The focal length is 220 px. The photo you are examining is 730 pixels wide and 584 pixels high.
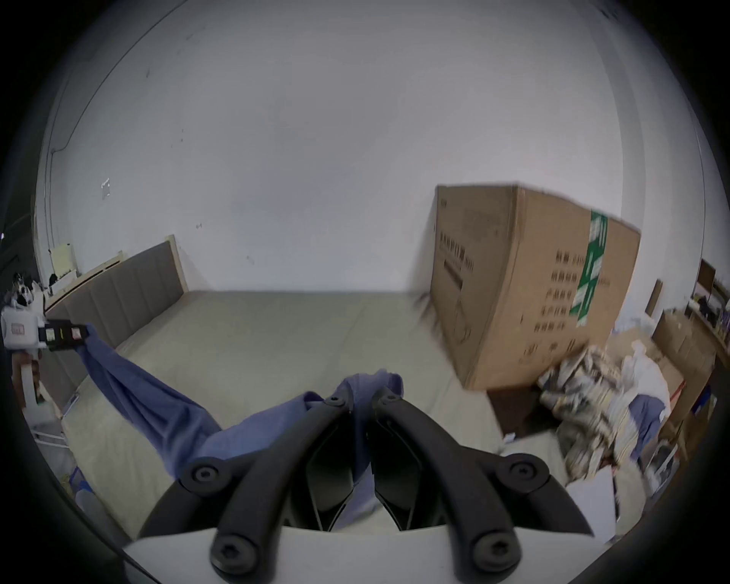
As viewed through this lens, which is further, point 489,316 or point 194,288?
point 194,288

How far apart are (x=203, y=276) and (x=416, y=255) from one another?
4.147 feet

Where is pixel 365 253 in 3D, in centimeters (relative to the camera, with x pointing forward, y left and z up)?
(99.4, -0.1, 18.1)

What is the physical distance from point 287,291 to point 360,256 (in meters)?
0.422

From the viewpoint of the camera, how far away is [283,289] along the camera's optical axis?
110.5 centimetres

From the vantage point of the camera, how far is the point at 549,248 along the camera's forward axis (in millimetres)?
328

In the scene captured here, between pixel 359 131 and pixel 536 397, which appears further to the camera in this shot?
pixel 359 131

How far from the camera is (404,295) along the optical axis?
1.008 meters

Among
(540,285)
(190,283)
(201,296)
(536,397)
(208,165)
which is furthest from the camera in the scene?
(190,283)

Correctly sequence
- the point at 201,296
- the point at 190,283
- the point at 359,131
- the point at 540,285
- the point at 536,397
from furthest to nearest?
1. the point at 190,283
2. the point at 201,296
3. the point at 359,131
4. the point at 536,397
5. the point at 540,285

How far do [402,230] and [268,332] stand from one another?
0.705 meters

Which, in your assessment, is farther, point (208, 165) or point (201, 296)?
point (201, 296)

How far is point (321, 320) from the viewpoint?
83.1cm

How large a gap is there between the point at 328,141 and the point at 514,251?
33.10 inches

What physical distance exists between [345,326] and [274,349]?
0.271 m

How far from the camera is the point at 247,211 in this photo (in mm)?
932

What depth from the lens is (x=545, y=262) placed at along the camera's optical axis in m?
0.341

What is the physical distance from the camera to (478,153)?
0.739m

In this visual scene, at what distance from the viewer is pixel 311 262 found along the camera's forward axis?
1031 millimetres

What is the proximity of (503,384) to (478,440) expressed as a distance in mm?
202

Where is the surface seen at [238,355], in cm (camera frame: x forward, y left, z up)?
(62.7, 42.5, -21.2)

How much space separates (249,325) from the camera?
0.792 meters

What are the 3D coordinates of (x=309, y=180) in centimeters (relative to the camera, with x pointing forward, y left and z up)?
(85.7, 24.8, 50.0)
